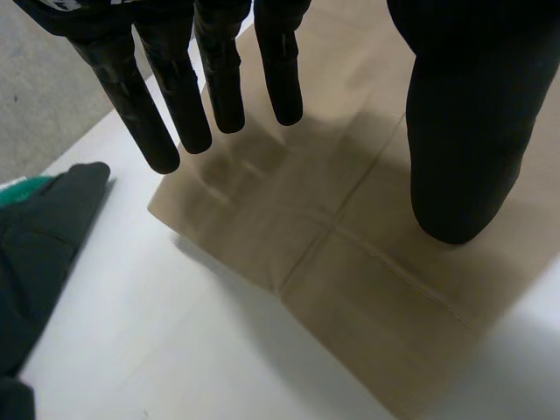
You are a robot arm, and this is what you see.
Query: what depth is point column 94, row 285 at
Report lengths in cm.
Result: 23.6 cm
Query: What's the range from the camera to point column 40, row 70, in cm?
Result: 53.5 cm
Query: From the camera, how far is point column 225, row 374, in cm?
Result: 15.7 cm
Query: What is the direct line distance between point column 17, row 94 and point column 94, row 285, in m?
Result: 0.467 m
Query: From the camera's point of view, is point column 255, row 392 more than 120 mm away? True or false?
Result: true
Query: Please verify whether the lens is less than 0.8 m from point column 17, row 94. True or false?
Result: true
